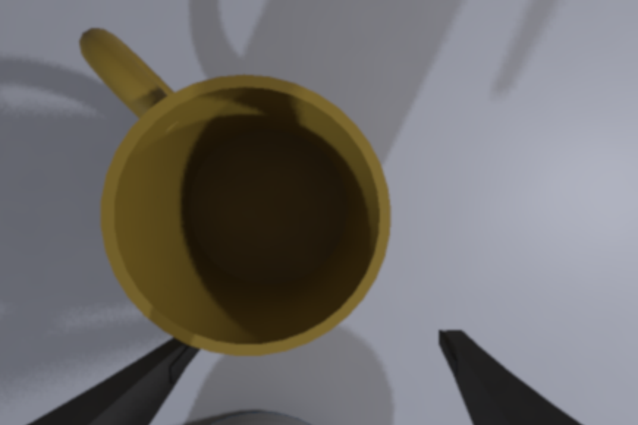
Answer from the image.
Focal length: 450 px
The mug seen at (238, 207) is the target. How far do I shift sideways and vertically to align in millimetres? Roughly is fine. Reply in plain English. Relative to where the gripper currently aims, the mug seen at (238, 207) lies 37 millimeters left and 34 millimeters up.
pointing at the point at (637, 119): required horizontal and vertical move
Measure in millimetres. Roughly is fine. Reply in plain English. To face the point at (637, 119) head-on, the hand should translate 147 millimeters right and 73 millimeters up.
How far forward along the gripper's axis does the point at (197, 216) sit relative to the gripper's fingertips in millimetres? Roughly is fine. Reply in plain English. Along where the gripper points, the separation between its tips and the point at (197, 216) is 56 millimeters.
